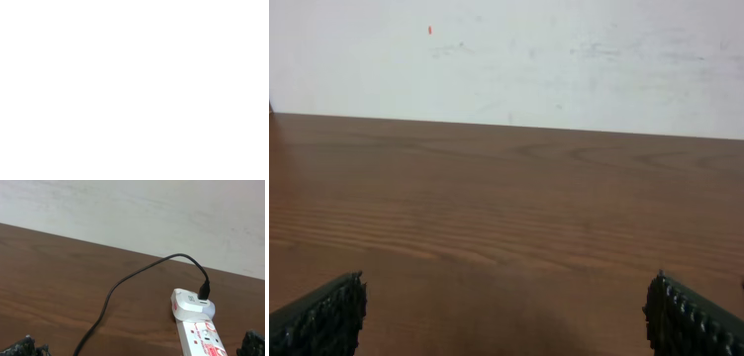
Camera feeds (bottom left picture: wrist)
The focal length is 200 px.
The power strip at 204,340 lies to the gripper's right.
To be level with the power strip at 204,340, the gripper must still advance 18 cm.
